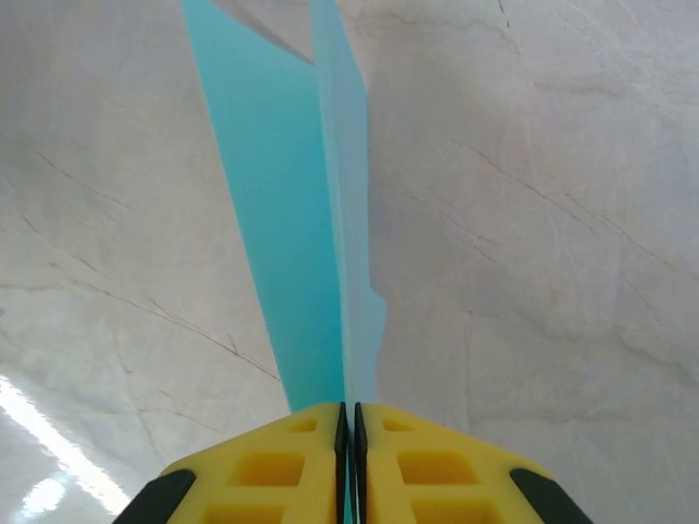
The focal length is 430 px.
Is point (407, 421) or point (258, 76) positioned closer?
point (407, 421)

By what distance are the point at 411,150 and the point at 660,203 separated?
0.112 meters

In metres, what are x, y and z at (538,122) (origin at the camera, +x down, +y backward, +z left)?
(-0.062, -0.188, -0.086)

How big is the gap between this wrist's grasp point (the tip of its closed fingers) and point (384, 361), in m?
0.073

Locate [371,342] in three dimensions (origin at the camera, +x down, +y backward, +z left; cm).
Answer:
(3.0, -16.3, -1.1)

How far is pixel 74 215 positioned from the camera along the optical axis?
0.541 ft

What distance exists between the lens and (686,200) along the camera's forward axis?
0.187m

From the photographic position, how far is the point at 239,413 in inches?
6.21

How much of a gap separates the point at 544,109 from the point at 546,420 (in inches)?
5.20

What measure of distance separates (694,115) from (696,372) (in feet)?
0.380

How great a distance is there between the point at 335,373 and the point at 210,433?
0.050 metres

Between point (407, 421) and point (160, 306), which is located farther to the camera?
point (160, 306)

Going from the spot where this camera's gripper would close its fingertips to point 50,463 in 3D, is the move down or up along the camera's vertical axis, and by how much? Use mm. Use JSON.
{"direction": "down", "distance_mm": 35}

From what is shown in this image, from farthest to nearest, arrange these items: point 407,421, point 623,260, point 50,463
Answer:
point 623,260, point 50,463, point 407,421

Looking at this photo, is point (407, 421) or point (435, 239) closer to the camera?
point (407, 421)

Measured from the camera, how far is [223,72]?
0.591 ft

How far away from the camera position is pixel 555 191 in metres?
0.183

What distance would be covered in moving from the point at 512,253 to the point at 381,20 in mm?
118

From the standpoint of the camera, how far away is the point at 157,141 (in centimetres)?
17.3

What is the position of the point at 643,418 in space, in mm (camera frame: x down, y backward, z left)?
(62, -169, -119)

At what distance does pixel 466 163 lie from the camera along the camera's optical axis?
18.2 cm

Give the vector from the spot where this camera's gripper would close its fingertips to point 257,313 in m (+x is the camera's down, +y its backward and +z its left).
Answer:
(-0.016, -0.072, 0.035)

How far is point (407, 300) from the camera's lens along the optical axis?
170 mm

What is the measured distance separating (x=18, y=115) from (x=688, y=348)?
28.9cm

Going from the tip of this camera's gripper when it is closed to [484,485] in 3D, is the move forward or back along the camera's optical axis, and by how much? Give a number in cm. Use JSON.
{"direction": "back", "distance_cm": 3.3}

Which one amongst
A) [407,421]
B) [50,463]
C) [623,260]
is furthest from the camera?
[623,260]

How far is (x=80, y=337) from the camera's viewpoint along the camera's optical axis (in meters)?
0.158
